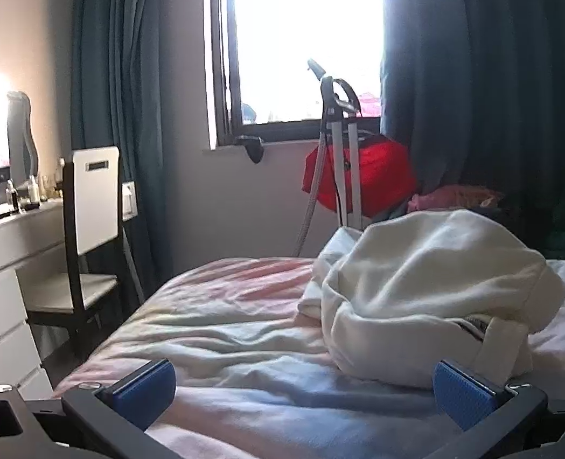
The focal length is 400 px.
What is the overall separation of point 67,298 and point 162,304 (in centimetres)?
93.2

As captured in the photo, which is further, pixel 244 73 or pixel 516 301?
pixel 244 73

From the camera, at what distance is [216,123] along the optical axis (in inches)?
75.65

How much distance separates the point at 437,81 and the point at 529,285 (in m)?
1.39

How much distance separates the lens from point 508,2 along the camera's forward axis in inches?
53.83

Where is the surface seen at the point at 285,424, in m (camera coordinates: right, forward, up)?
(0.001, 0.331, -0.174)

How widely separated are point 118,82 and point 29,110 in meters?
0.46

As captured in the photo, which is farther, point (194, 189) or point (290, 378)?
point (194, 189)

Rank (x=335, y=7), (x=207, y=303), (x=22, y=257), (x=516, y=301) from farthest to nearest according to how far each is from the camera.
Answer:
1. (x=335, y=7)
2. (x=22, y=257)
3. (x=207, y=303)
4. (x=516, y=301)

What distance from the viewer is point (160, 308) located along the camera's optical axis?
0.61 metres

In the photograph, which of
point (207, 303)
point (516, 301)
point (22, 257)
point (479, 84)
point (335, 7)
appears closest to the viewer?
point (516, 301)

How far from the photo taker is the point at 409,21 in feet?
4.90

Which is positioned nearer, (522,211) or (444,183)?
(522,211)

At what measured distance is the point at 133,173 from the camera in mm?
1861

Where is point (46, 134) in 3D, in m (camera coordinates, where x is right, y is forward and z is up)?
(-1.136, 1.656, 0.478)

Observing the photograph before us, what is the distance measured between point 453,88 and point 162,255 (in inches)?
61.74

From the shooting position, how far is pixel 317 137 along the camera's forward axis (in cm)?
178.8

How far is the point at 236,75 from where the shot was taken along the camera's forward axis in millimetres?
1891

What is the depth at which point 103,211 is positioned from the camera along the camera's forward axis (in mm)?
1380

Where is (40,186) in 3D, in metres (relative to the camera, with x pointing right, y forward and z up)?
(-1.048, 1.511, 0.209)

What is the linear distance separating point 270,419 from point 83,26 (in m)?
2.13

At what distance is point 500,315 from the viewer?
0.36 meters

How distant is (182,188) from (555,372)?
180.3 cm
